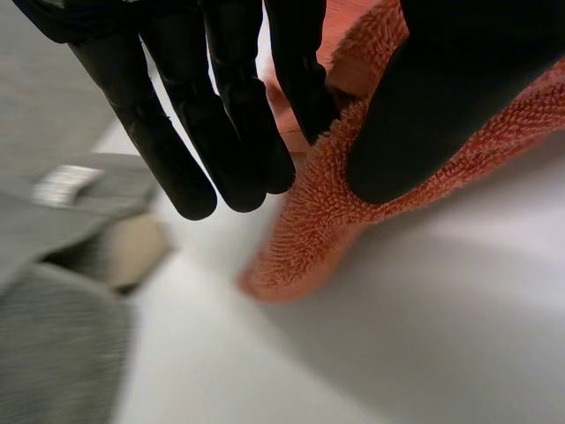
1. What depth would a depth sensor at the camera report for the surface at (52, 113) in inches? Round it. Number only.
19
2. Report the depth value at the surface at (63, 139). Give it in inches. Round it. Number only.
20
3. The surface at (71, 350) closer than the surface at (434, 209)? (Y/N)
N.
4. The surface at (27, 209) — depth in inches? Round it. Number only.
11
